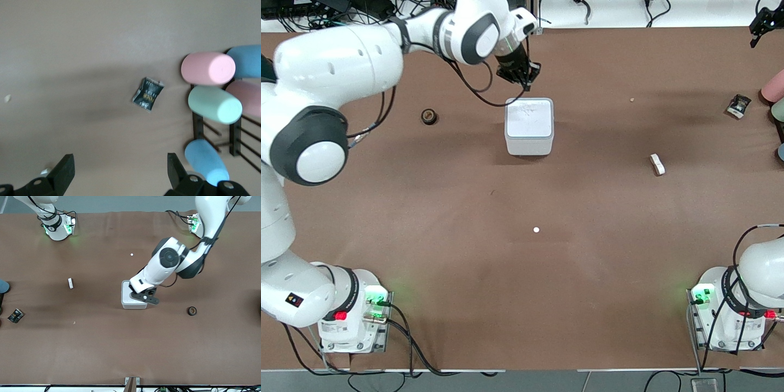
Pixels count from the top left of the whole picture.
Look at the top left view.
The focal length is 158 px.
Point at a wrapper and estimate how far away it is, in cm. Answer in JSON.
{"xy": [147, 94], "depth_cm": 39.7}
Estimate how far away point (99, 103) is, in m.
0.423
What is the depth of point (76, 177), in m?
0.475
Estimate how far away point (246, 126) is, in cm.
45.5
